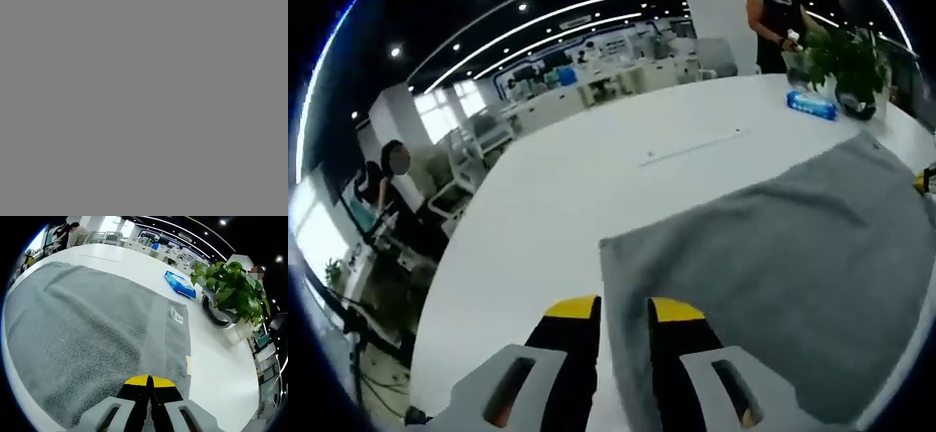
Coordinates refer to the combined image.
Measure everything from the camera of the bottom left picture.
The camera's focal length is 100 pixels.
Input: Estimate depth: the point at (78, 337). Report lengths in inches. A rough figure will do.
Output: 4in or so.
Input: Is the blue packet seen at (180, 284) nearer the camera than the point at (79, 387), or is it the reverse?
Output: The point at (79, 387) is closer.
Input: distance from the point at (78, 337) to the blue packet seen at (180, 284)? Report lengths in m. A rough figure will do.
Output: 0.35m
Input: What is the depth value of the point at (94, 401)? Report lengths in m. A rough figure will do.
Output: It's roughly 0.07m from the lens.
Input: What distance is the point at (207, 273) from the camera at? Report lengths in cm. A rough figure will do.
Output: It's 29cm away.
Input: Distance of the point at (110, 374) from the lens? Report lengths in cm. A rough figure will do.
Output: 10cm from the camera.
